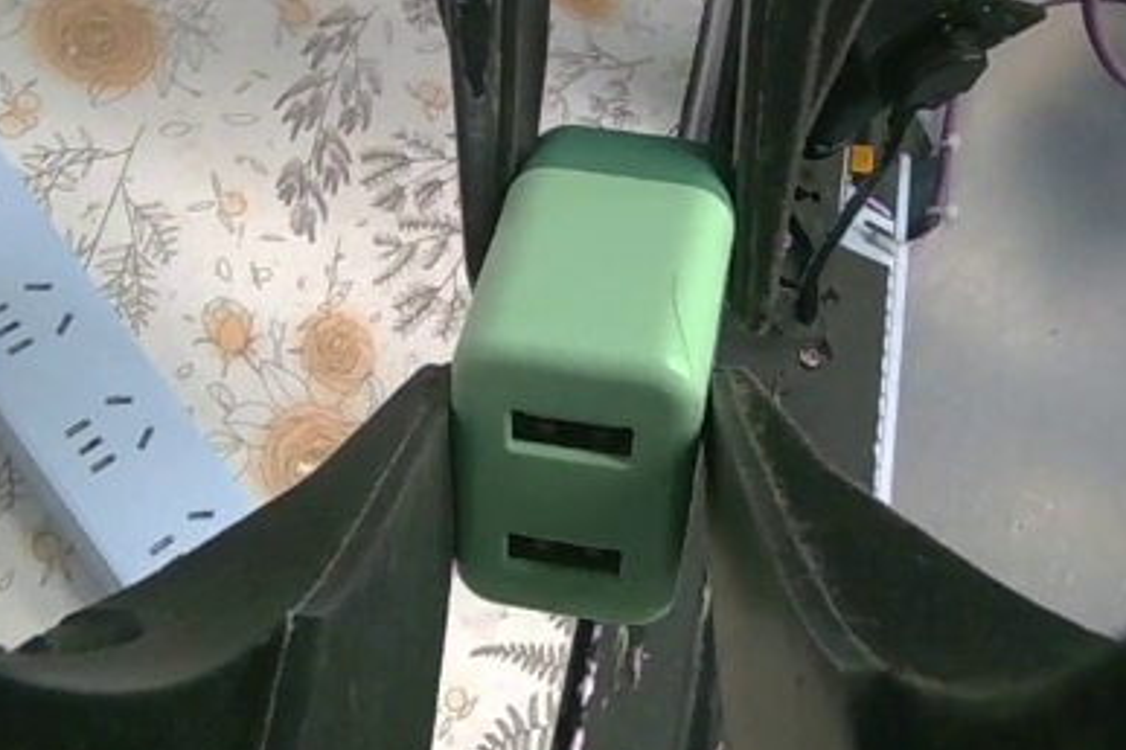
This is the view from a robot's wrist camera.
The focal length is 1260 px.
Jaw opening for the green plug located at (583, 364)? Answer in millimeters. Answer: Best guess: 25 millimeters.
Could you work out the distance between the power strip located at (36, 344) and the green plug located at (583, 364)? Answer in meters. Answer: Around 0.295 meters.
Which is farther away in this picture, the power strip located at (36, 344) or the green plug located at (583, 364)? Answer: Probably the power strip.
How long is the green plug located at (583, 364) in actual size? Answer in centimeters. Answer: It's 5.5 centimeters long.
